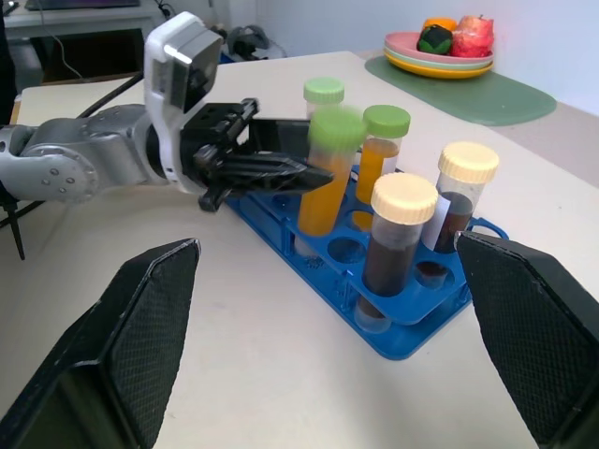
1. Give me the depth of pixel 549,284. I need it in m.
Around 0.067 m.
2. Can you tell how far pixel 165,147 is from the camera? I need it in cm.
Looks like 24.4 cm.
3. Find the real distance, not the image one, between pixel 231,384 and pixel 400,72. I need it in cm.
Close to 63.9 cm.
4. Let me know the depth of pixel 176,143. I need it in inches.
About 9.7 in from the camera.
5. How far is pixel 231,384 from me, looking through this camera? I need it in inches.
Its depth is about 9.0 in.
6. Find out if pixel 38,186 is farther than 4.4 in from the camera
yes
